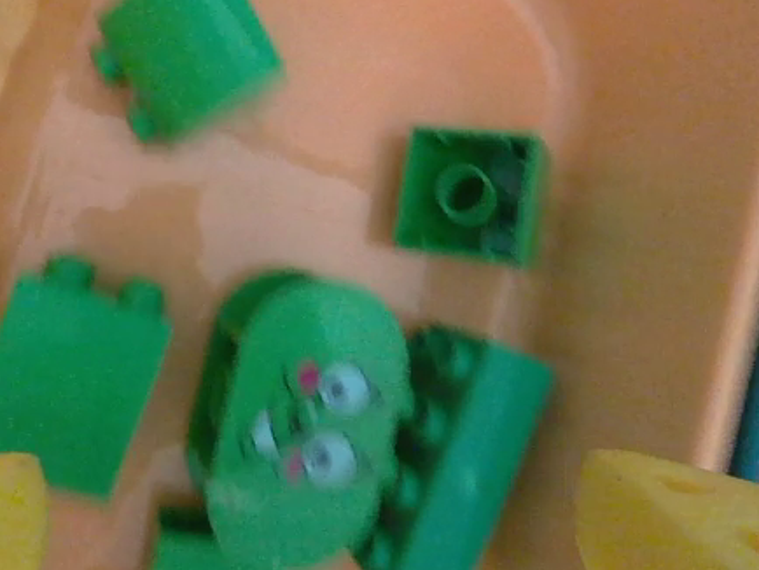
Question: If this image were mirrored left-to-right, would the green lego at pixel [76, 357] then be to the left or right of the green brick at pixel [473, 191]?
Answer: Right.

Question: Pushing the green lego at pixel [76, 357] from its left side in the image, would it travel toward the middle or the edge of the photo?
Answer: The middle.

